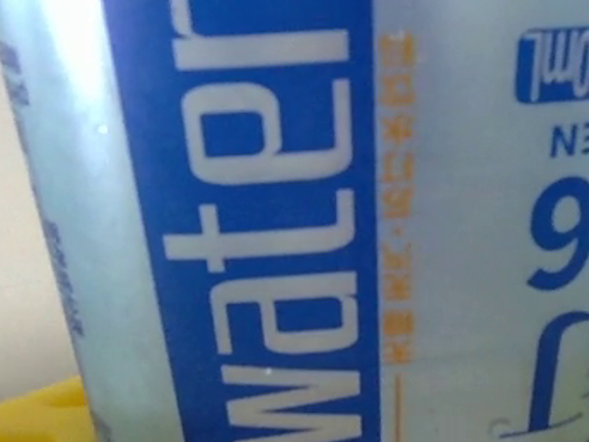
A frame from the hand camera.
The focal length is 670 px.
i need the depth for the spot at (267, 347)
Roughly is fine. 6 cm
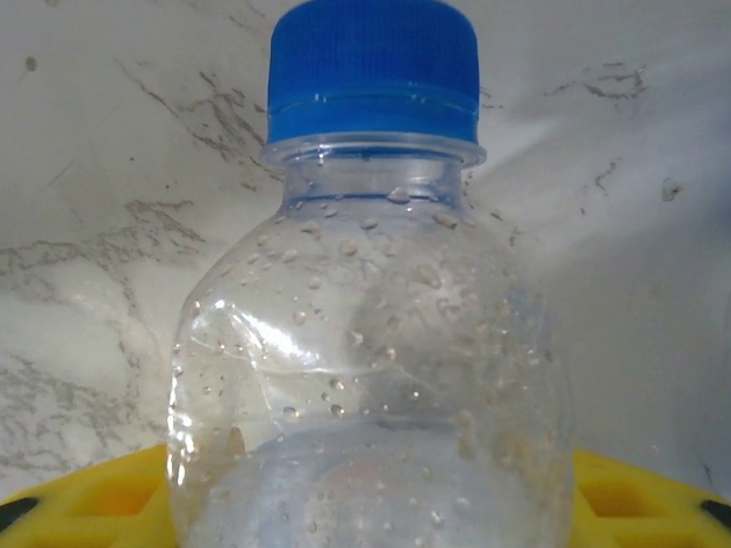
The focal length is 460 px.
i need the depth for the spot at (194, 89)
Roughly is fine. 9 cm
